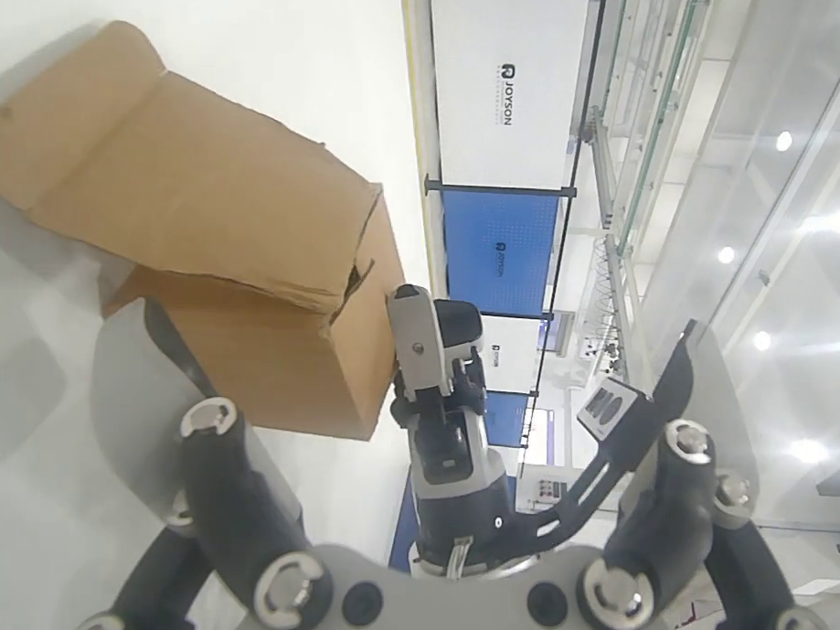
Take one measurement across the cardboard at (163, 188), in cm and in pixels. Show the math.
Real size ≈ 15.5 cm
Edges: (26, 85), (394, 364)
Size in pixels = √((394 − 26)² + (364 − 85)²) = 462 px
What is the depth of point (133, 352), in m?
0.09
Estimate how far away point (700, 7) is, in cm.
478.4
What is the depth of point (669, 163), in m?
6.22
